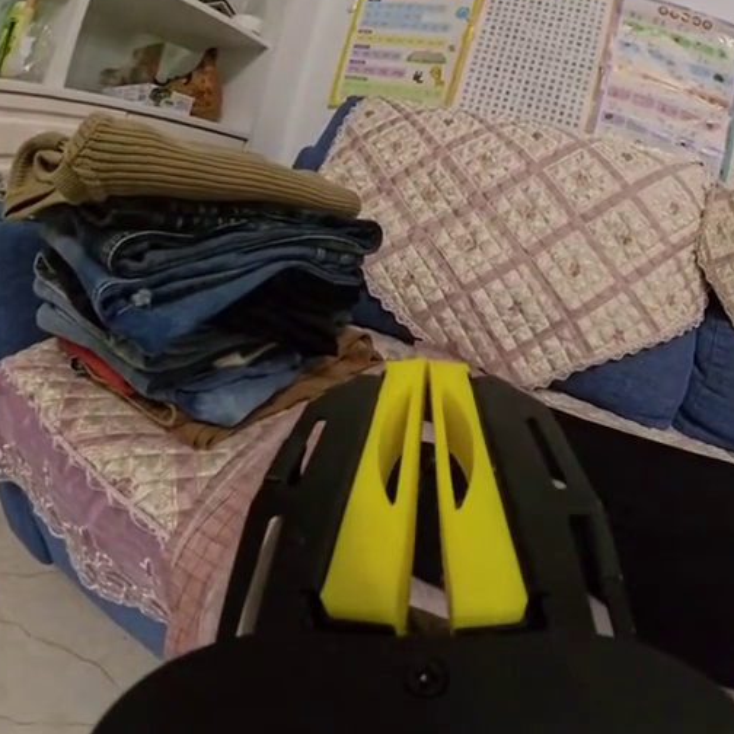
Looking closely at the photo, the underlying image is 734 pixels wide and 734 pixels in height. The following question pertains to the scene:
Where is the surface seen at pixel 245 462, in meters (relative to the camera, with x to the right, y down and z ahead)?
(-0.165, 0.127, 0.535)

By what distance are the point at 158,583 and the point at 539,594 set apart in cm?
53.6

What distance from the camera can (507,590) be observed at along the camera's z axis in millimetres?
61

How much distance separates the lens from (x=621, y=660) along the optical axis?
4.3 centimetres

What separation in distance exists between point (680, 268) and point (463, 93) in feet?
3.48

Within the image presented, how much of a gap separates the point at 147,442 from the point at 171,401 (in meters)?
0.08

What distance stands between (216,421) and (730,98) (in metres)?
1.90

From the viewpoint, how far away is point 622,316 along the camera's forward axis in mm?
828

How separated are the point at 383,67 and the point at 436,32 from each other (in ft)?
0.87

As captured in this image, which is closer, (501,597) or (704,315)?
(501,597)

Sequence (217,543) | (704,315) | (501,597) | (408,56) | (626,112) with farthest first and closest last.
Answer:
(408,56), (626,112), (704,315), (217,543), (501,597)

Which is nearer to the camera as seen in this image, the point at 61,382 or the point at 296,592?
the point at 296,592

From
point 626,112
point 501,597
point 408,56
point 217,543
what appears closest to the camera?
point 501,597

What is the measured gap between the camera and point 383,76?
57.56 inches

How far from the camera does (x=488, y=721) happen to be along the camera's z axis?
4.0 centimetres

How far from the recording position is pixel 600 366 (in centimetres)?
83.4

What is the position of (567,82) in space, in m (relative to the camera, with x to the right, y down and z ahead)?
(0.719, -1.087, 1.197)

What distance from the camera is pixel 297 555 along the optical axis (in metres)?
0.07

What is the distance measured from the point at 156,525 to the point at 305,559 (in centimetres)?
46.8

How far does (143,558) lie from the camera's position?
1.455 feet

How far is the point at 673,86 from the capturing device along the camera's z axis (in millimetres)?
1014

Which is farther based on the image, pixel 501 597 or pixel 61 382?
pixel 61 382

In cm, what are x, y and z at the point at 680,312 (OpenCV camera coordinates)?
(73.7, -13.1, 77.9)
